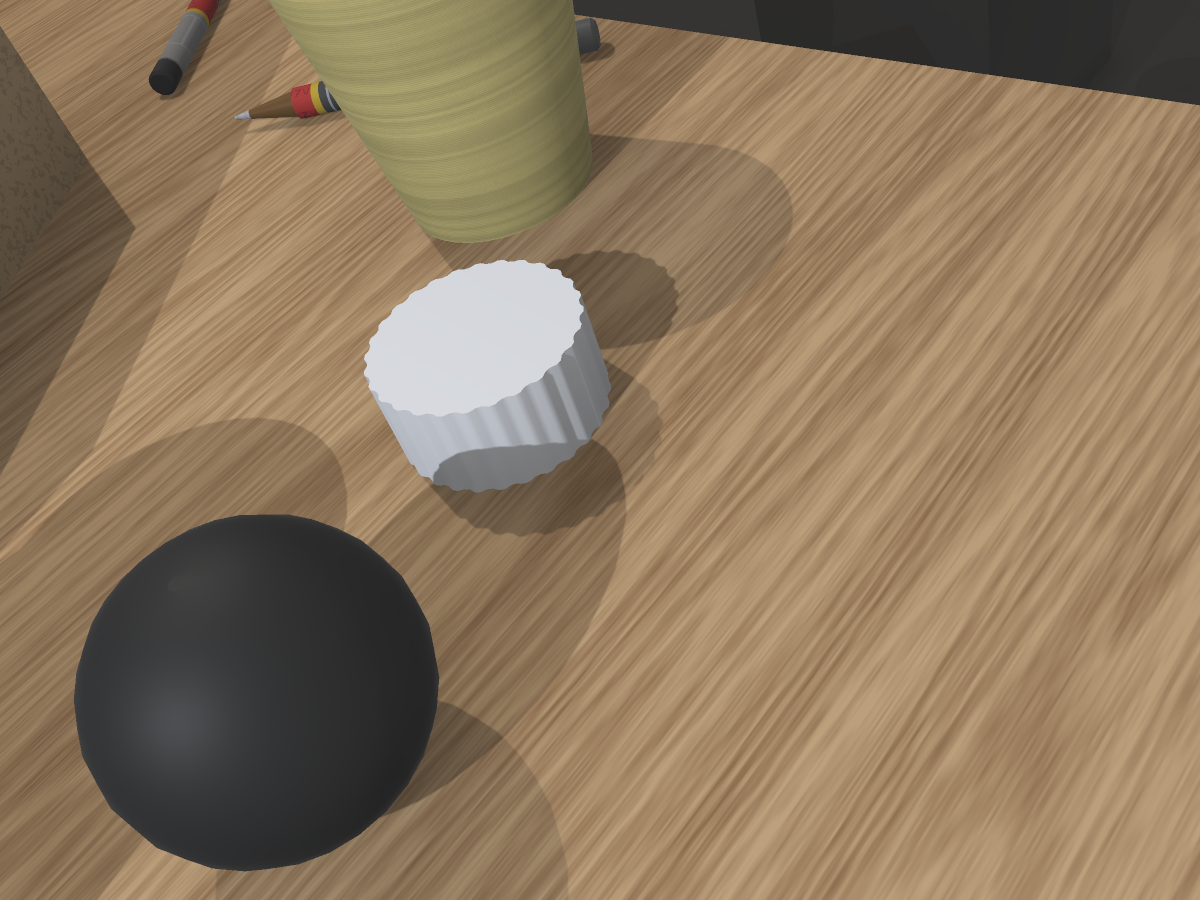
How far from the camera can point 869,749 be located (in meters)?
0.191

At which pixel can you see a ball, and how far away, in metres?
[256,692], 0.168 metres

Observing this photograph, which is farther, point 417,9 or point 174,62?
point 174,62

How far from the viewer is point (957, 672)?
0.646ft

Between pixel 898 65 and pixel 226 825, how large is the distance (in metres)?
0.260

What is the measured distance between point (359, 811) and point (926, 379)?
0.456ft

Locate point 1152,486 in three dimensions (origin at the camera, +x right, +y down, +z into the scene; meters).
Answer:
(0.098, 0.006, 0.212)

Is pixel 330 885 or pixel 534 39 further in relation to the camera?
pixel 534 39

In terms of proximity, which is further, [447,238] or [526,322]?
[447,238]

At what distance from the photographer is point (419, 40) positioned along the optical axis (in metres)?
0.269

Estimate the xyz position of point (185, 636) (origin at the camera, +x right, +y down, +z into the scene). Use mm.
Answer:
(-59, 27, 170)

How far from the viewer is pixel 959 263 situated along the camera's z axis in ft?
0.870

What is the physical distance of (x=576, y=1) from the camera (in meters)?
2.250

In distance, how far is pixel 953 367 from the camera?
0.801 feet

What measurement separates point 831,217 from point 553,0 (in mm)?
84

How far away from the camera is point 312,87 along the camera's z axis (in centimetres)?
38.9

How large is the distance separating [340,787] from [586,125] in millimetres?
202

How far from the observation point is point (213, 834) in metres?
0.173
